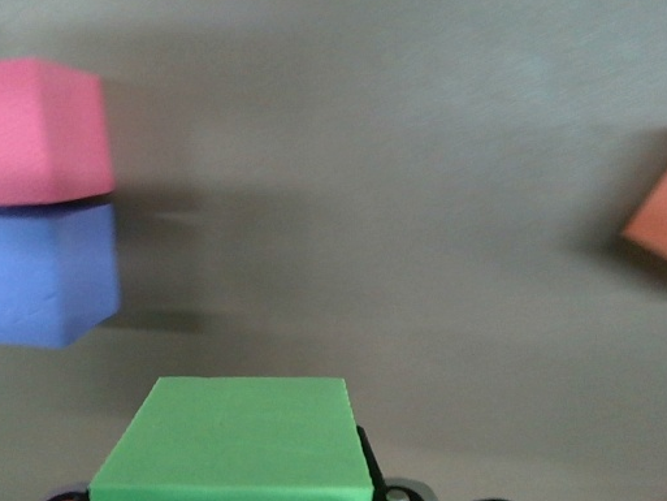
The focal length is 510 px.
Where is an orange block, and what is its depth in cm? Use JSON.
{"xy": [659, 225], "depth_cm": 23.0}
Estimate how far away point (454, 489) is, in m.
0.286
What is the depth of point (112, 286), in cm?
27.3
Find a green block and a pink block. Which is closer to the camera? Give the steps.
Green block: pixel (232, 475), depth ≈ 11.1 cm
Pink block: pixel (12, 130), depth ≈ 20.6 cm
Compare the depths: 11.1 < 20.6
Answer: green block
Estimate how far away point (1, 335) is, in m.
0.228
